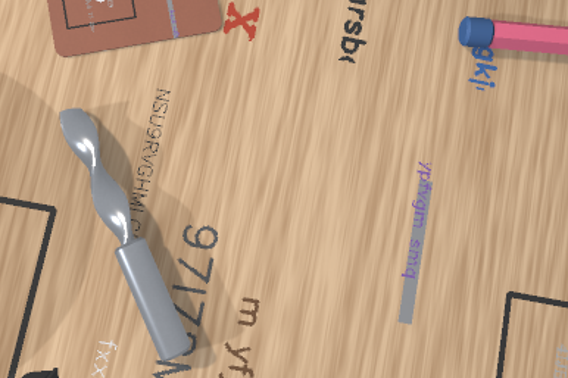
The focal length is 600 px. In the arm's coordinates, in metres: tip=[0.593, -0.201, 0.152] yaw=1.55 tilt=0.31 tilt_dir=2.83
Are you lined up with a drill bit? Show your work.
Drill bit: at (131, 249)
Spot straight below the gripper: (303, 307)
Error right in the image: about -0.052 m
Error up in the image: about 0.020 m
Image right, in the arm's axes = (cos(yaw), sin(yaw)) = (cos(1.55), sin(1.55)) = (0.021, 1.000)
Image up, in the arm's axes = (-sin(yaw), cos(yaw)) = (-1.000, 0.021)
Move = error right * image right + error up * image up = -0.052 * (0.021, 1.000) + 0.020 * (-1.000, 0.021) = (-0.021, -0.052) m
Target = tip + move = (0.593, -0.201) + (-0.021, -0.052) = (0.572, -0.253) m
Length of the move = sqrt((-0.021)^2 + (-0.052)^2) = 0.056 m
Lined up (within 0.02 m)? 0.056 >= 0.02, so no
